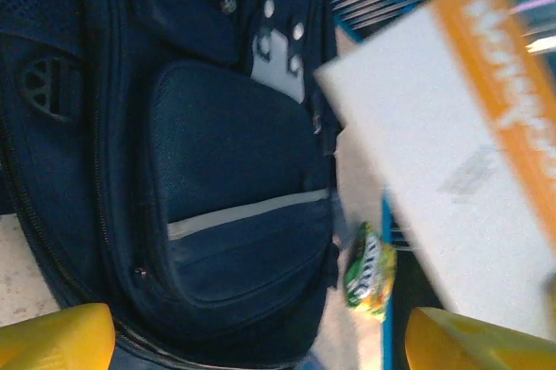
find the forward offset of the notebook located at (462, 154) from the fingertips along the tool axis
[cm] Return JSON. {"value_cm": 9.7}
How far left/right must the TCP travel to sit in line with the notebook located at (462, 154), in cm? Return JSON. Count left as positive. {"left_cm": -9.6}
